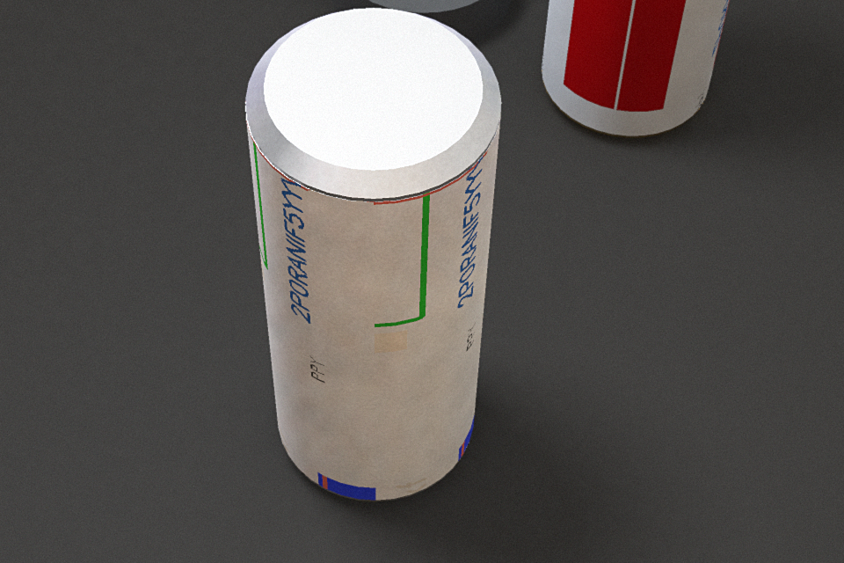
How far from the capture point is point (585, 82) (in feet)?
1.580

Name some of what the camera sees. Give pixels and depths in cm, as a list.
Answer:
- can (374, 243): 32.8 cm

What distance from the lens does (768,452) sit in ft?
1.425

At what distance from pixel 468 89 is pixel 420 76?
1.0cm

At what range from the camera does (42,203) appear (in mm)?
480

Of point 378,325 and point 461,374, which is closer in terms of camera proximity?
point 378,325

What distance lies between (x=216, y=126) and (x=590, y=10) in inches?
4.83

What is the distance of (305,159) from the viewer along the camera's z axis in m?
0.318

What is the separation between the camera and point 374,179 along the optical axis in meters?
0.316

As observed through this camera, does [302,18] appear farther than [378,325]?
Yes

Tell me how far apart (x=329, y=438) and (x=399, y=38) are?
11.0 centimetres

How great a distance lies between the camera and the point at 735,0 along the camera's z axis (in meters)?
0.536

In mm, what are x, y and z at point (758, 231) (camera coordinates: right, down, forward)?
(101, -15, 479)

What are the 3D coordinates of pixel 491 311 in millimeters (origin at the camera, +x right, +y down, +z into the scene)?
(20, 9, 460)

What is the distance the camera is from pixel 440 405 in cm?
39.0

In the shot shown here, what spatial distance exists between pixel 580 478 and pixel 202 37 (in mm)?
198

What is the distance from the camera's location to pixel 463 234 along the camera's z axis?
1.115ft

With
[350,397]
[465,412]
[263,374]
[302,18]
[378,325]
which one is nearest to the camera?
[378,325]
